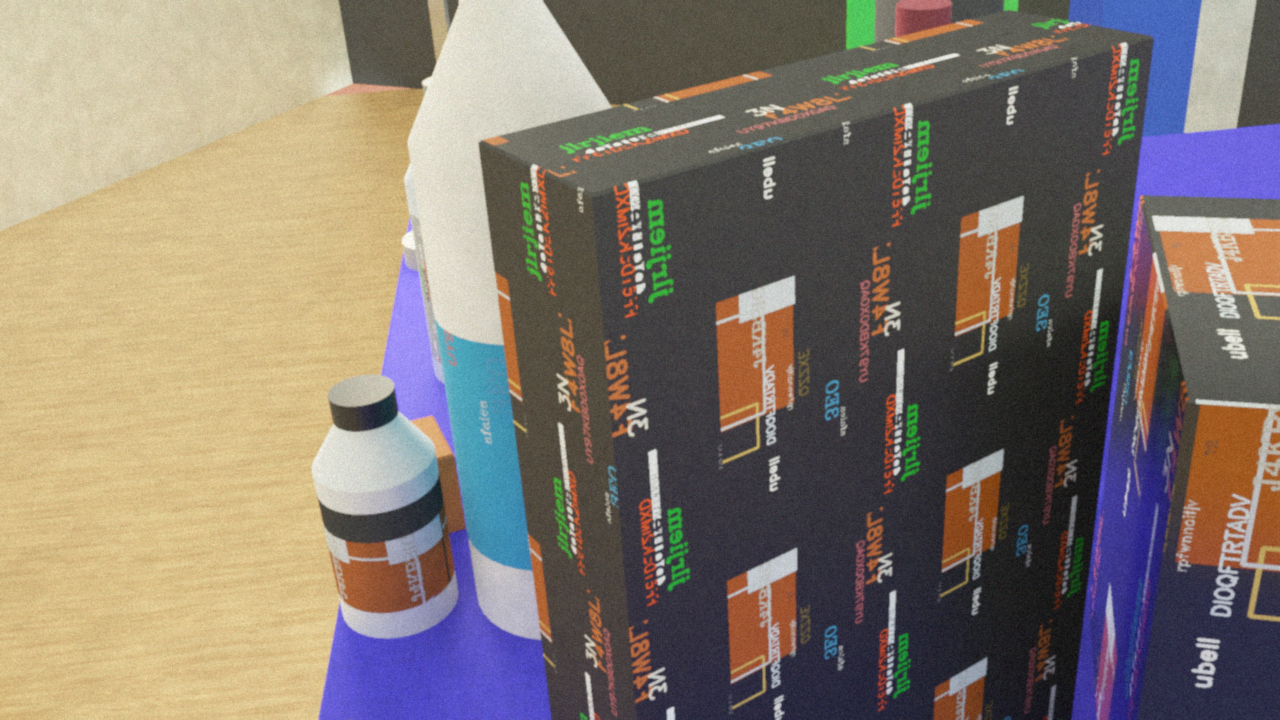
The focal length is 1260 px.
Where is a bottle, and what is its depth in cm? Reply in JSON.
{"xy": [383, 513], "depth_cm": 56.9}
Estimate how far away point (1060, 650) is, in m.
0.474
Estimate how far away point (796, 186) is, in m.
0.317
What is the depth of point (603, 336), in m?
0.300
